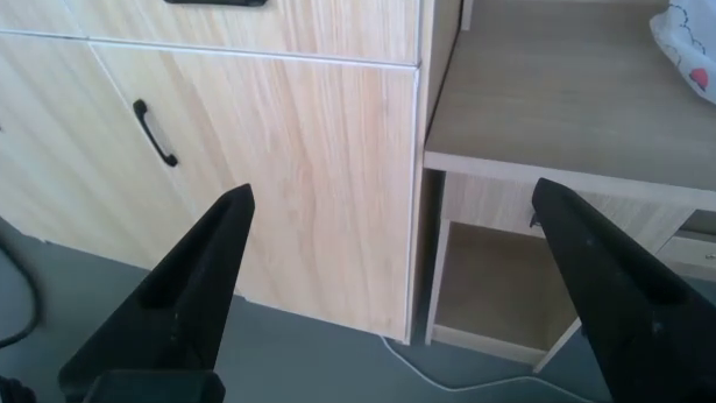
is pixel (569, 365) closer than 64 inches to the camera
Answer: yes
What distance is there between pixel (77, 306) and pixel (39, 161)? Use inches. Round it. Just the number.
Answer: 19
What's the distance to pixel (77, 306) from the camera position? Use inches. Round it. Just the number.
Answer: 40
Tell me the distance from the viewpoint to pixel (412, 154). Use inches. Round it. Just the number.
Answer: 19
Quick one: depth of pixel (13, 223)? Use inches. Round it. Just the number.
Answer: 41
Find which of pixel (39, 161) and pixel (234, 85) lies farther from the camera.
Answer: pixel (39, 161)
Range to pixel (30, 167)? Use inches. Round it. Just the number.
Answer: 30
